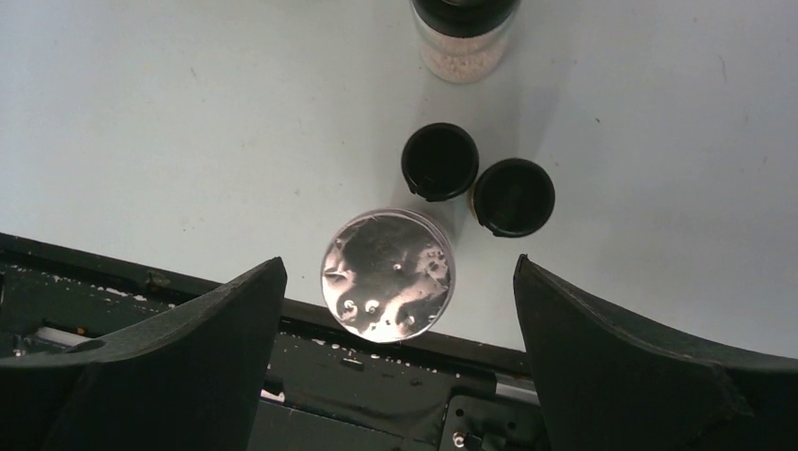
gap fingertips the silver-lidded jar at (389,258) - 28mm.
